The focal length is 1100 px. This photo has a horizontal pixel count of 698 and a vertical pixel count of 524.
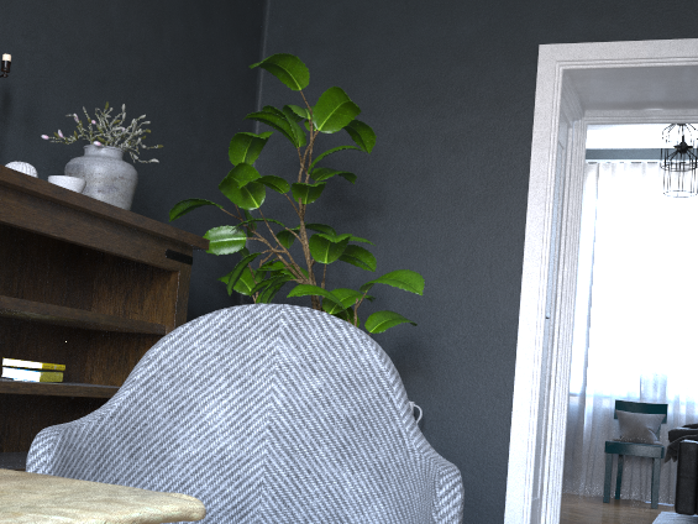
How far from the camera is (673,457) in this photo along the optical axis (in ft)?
22.4

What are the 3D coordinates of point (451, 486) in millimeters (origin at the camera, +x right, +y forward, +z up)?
(145, 1556, -319)

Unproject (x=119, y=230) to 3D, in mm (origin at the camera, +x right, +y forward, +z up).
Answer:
(-725, 3425, 100)

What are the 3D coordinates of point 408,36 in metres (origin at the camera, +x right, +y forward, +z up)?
(0.27, 5.24, 1.06)

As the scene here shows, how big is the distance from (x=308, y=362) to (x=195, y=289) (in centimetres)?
306

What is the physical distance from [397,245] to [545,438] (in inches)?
51.3

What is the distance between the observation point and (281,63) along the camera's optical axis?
4.13 metres

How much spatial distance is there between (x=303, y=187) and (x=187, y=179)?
2.96ft

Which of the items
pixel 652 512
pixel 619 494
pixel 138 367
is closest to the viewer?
pixel 138 367

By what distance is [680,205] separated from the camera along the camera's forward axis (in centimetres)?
919

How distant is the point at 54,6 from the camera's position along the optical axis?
3.78m

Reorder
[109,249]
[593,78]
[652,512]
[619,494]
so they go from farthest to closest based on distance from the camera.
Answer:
[619,494] → [652,512] → [593,78] → [109,249]

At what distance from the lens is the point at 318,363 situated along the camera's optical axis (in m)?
1.88

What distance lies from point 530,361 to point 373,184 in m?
1.11

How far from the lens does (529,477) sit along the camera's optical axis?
4754 millimetres

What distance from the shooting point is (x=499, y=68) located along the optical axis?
507 cm

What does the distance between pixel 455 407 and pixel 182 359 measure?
320cm

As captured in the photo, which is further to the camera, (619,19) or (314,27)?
(314,27)

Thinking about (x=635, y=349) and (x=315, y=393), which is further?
(x=635, y=349)

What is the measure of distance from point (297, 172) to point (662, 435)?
4.91 meters

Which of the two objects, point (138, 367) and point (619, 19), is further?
point (619, 19)

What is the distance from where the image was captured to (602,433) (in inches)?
359

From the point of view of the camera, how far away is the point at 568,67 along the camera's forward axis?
4.96 metres
